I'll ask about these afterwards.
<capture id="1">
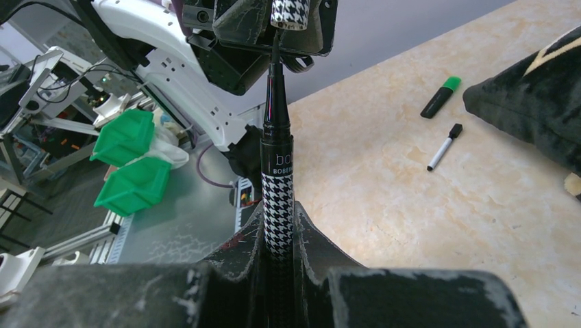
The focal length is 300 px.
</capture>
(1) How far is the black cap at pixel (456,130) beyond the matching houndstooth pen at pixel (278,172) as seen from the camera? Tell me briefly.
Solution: Estimated 41.9 centimetres.
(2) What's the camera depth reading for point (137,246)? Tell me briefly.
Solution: 71.4 centimetres.
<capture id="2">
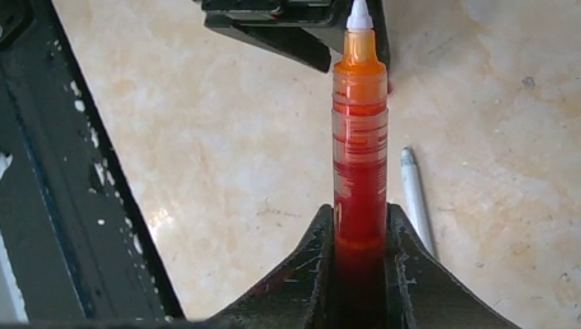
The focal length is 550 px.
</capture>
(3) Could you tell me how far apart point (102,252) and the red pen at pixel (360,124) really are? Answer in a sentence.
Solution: The distance is about 36.9 centimetres.
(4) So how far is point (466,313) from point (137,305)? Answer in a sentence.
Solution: I'd say 35.8 centimetres.
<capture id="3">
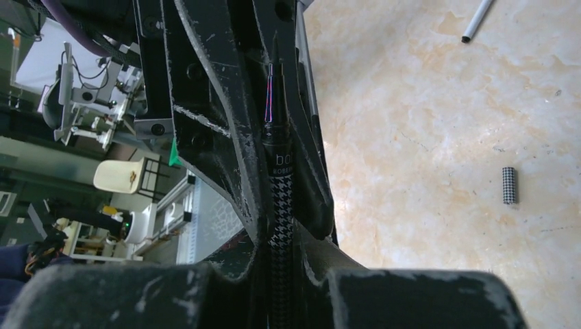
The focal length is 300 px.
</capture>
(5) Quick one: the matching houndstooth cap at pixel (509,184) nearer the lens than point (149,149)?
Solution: Yes.
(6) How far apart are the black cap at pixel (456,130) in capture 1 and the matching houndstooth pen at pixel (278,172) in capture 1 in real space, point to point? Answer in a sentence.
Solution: My estimate is 51.4 centimetres.
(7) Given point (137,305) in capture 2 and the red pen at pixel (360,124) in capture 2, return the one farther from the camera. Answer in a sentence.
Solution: It would be point (137,305) in capture 2.
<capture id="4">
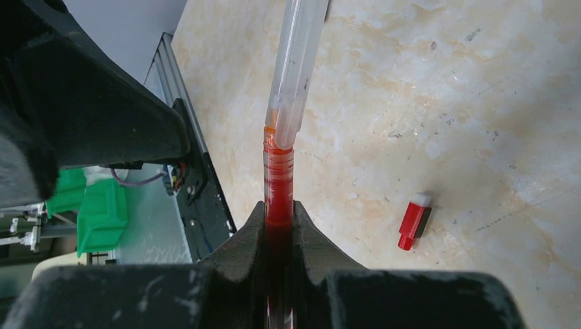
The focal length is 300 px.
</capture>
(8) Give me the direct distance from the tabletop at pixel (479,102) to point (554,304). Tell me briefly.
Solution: Just about 11.9 centimetres.
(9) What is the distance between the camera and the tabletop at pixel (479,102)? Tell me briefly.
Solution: 18.7 centimetres, roughly.
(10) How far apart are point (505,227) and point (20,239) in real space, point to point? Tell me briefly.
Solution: Best guess: 352.3 centimetres.
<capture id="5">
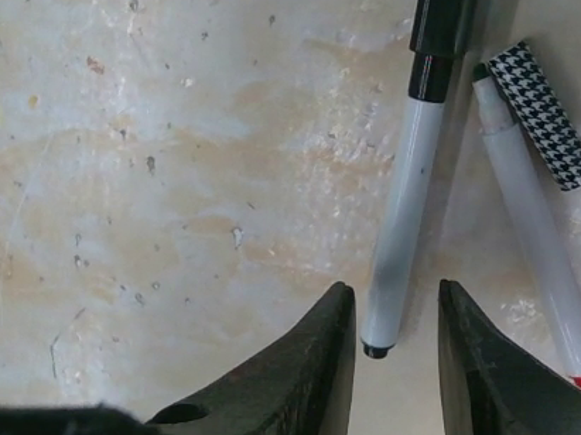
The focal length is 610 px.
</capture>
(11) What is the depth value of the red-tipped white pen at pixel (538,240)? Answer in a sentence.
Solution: Its depth is about 14.1 centimetres.
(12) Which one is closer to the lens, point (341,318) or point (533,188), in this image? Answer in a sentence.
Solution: The nearer one is point (341,318).
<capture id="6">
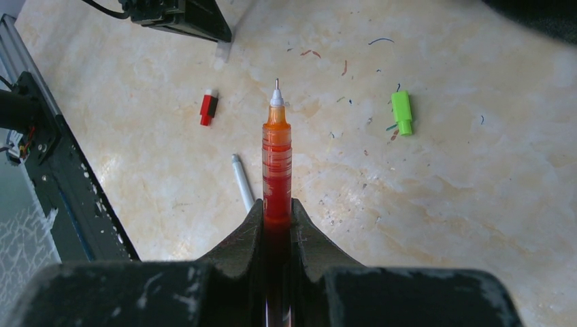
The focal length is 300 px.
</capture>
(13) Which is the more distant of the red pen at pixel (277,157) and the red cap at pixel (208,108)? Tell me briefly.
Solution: Farther: the red cap
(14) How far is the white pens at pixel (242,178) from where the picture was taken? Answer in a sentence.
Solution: It's about 30.2 centimetres away.
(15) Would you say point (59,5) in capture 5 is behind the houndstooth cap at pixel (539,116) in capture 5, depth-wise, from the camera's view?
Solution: Yes.
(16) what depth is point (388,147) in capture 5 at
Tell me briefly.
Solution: Roughly 15.1 centimetres.
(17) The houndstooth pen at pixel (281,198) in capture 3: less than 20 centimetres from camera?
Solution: Yes.
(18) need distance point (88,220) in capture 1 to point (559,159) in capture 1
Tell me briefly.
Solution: approx 296.8 centimetres
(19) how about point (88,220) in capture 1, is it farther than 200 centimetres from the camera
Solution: Yes.
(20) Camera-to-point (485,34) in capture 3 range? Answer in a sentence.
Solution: Its depth is about 34.5 centimetres.
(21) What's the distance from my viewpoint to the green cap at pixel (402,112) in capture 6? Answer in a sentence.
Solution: It's 23.3 centimetres away.
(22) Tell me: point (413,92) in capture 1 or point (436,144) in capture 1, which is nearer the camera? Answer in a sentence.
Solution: The closer one is point (436,144) in capture 1.
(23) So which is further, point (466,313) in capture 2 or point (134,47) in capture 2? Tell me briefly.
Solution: Farther: point (134,47) in capture 2
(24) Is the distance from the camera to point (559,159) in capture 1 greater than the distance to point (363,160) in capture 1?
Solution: No.
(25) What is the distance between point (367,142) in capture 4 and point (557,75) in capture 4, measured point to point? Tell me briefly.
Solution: Looks like 12.3 centimetres.
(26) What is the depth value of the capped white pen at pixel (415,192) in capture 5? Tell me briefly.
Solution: Maybe 14.6 centimetres.
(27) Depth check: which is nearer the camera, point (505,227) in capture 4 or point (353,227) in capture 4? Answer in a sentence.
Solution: Point (505,227) in capture 4 is in front.
